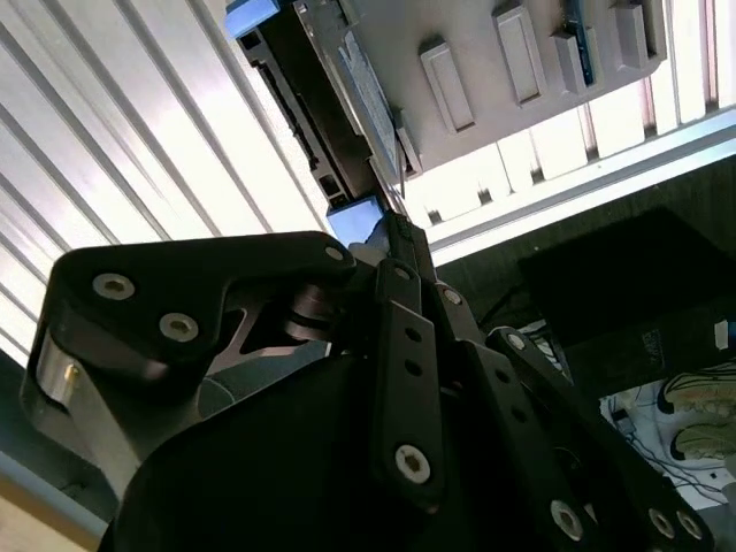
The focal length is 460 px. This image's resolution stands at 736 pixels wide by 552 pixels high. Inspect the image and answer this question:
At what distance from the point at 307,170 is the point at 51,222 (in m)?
0.206

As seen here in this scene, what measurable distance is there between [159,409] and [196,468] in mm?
18

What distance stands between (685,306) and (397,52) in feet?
3.102

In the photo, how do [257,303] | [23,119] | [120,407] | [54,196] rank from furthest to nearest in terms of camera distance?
[54,196] → [23,119] → [257,303] → [120,407]

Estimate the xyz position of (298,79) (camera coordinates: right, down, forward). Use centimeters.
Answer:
(-2.3, -6.4, 15.0)

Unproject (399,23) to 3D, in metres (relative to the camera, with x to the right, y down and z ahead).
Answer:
(0.020, -0.148, 0.267)

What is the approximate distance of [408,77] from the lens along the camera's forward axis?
28.3cm

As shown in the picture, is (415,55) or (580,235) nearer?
(415,55)

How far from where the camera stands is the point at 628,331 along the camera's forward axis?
978 mm

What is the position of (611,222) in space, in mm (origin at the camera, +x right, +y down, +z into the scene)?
(659, -137, 1217)

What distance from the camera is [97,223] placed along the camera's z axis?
351 millimetres

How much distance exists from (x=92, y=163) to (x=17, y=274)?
0.132 meters

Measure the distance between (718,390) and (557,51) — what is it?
162.0 cm

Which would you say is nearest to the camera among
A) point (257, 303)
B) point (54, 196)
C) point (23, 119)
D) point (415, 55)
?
point (257, 303)

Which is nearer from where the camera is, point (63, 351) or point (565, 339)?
point (63, 351)

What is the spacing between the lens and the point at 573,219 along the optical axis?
3.995 feet

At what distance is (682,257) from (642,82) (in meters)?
0.921

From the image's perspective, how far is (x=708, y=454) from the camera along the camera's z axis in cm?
164.3

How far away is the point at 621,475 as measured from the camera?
8.4 cm

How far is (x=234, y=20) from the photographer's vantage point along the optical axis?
132 millimetres

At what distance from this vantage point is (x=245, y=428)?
0.066 m

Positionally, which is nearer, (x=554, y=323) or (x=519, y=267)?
(x=554, y=323)

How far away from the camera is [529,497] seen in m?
0.067
